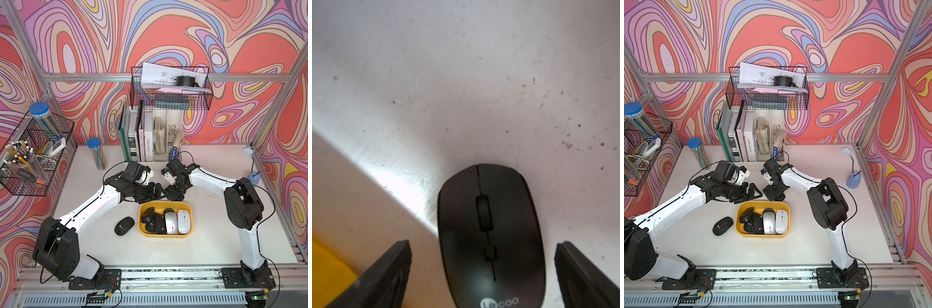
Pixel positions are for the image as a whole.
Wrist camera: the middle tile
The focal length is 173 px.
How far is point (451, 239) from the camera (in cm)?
9.1
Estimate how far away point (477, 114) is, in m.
0.11
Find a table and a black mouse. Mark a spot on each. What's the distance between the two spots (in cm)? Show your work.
Table: pixel (514, 79), depth ≈ 10.3 cm
Black mouse: pixel (490, 234), depth ≈ 9.1 cm
Difference in the image plane ≈ 8.2 cm
Depth difference = 10.3 − 9.1 = 1.2 cm
Straight-line distance = √(difference in the image plane² + depth difference²) = √(8.2² + 1.2²) = 8.3 cm
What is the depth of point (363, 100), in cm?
10.4
